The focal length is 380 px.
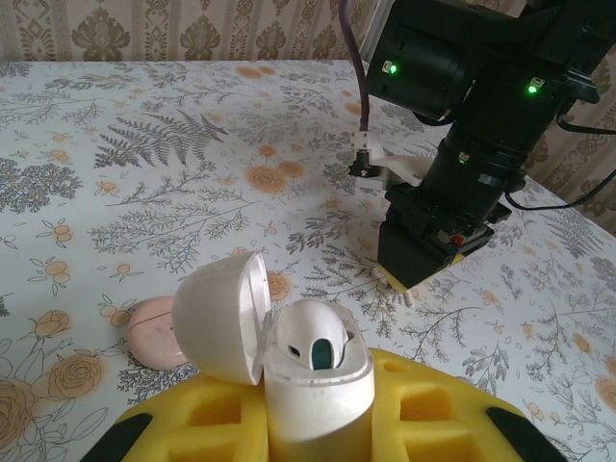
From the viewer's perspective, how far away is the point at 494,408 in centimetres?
6.1

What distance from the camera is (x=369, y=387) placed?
0.063 meters

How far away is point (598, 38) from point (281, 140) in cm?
34.3

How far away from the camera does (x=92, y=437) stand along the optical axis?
20.1cm

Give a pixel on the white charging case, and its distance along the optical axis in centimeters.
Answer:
(318, 395), 5.9 centimeters

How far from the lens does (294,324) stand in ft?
0.220

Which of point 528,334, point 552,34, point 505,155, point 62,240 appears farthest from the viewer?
point 528,334

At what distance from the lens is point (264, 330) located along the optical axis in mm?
71

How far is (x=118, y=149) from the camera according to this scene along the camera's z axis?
0.369 meters

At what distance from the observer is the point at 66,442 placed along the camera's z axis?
19.6 cm

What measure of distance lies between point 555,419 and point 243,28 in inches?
25.35

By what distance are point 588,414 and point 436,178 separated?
0.250 meters

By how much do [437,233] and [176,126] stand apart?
31.3 cm

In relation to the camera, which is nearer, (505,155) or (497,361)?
(505,155)

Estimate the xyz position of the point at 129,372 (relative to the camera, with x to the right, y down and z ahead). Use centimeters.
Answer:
(-11.2, 8.7, 23.0)

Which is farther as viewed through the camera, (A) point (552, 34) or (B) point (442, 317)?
(B) point (442, 317)

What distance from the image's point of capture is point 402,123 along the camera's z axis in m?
0.643

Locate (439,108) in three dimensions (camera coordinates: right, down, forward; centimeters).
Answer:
(8.4, -8.1, 24.6)
